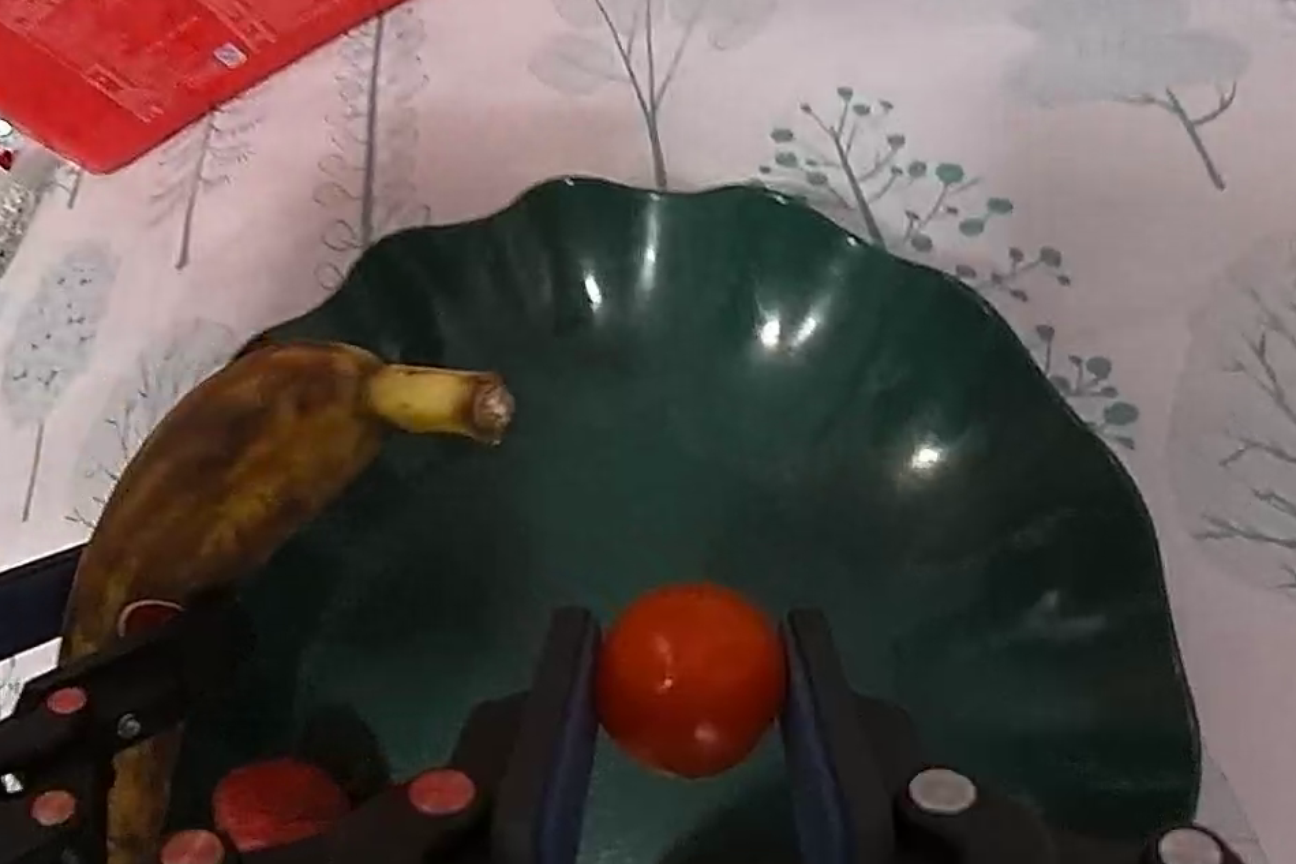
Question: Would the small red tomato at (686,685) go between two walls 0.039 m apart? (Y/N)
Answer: Y

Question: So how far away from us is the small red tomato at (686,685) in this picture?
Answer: around 10.2 cm

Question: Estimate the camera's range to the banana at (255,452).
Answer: around 13.9 cm

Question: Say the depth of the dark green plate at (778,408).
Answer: around 16.4 cm

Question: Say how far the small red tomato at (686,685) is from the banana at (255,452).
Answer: around 9.2 cm

